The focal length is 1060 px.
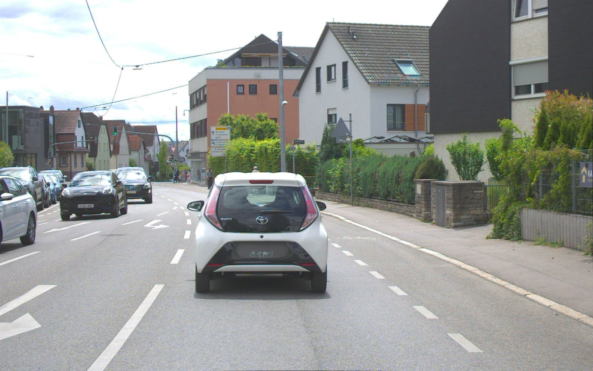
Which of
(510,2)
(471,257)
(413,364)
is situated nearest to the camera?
(413,364)

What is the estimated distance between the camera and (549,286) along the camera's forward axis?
44.3ft

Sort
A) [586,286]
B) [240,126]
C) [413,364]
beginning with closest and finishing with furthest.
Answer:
[413,364], [586,286], [240,126]

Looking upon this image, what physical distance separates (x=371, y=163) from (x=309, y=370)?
3273 cm

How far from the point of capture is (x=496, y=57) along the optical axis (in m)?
39.5

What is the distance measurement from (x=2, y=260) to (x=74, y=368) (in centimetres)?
1020

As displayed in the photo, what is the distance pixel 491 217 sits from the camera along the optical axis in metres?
26.5

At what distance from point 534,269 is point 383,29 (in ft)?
184

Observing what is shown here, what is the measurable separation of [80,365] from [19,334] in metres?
1.64

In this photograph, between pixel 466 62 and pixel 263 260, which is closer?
pixel 263 260

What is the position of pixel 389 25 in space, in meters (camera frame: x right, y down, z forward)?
(6.36, -10.33, 70.67)

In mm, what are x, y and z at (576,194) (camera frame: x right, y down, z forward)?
(4851, 224, 18231)

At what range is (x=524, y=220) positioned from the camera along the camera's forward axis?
2038 centimetres

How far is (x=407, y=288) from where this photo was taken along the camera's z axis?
1373 centimetres

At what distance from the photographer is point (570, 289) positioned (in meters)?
13.1

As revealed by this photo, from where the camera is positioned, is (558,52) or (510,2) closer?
(558,52)

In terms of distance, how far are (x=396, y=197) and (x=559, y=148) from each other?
15875 millimetres

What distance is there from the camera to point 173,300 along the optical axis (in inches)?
478

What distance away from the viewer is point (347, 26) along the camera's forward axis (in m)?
69.3

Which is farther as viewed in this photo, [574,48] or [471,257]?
[574,48]

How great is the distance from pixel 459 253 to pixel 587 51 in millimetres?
18184

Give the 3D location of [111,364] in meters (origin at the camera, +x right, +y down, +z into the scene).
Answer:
(-1.42, 1.41, 8.21)

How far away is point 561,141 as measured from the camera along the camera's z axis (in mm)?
19739
